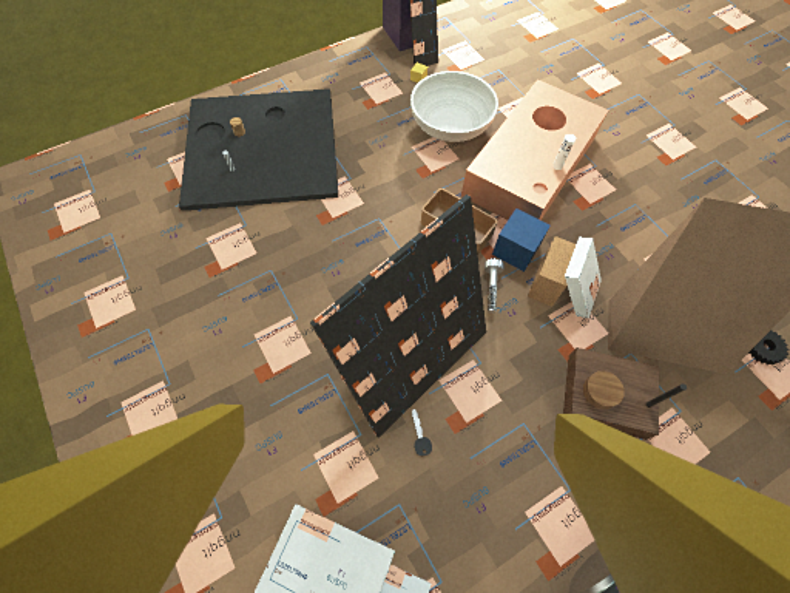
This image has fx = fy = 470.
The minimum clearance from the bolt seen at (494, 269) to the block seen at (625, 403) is 0.099 m.
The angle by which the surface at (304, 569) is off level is 9°.
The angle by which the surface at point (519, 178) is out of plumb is 90°.
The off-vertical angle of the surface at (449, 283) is 18°.
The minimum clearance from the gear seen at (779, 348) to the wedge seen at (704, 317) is 0.024 m.
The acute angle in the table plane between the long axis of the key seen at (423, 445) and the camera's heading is 14°.
